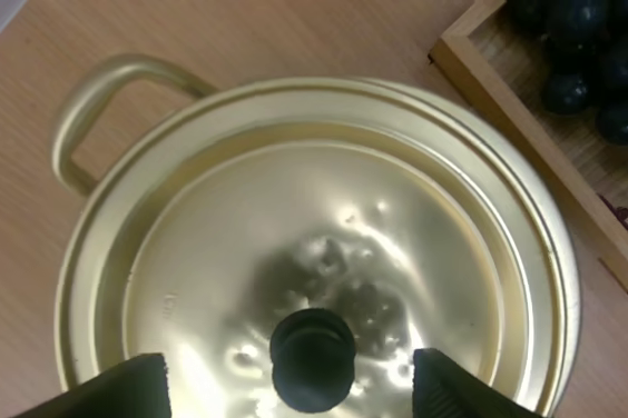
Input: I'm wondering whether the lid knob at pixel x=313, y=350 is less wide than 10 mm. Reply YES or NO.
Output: NO
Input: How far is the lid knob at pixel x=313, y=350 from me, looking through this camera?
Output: 12.2 cm
